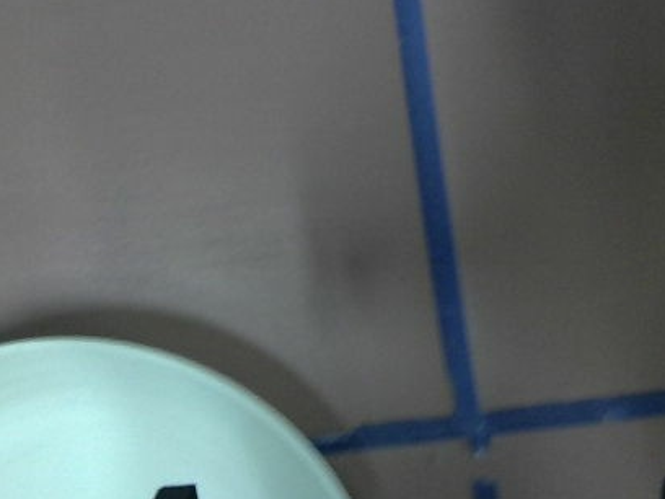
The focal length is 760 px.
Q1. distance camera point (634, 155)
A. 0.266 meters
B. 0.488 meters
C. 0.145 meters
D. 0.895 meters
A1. A. 0.266 meters

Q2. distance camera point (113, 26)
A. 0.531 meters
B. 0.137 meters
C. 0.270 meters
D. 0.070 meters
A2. C. 0.270 meters

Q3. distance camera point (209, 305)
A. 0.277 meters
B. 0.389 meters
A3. A. 0.277 meters

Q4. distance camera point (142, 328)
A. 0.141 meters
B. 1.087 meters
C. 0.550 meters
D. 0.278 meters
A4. D. 0.278 meters

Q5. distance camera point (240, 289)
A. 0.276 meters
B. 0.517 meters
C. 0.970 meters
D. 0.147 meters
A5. A. 0.276 meters

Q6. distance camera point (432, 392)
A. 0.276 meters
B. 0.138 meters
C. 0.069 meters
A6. A. 0.276 meters

